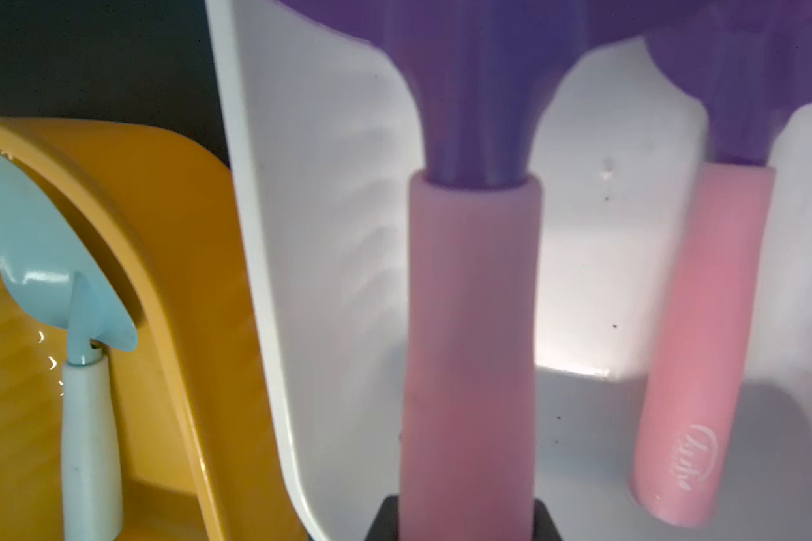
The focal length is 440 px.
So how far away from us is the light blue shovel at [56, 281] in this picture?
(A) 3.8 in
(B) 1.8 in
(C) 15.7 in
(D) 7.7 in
(D)
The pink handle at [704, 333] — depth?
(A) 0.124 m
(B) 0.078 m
(A)
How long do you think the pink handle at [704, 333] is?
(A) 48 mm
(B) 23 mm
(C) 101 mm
(C)
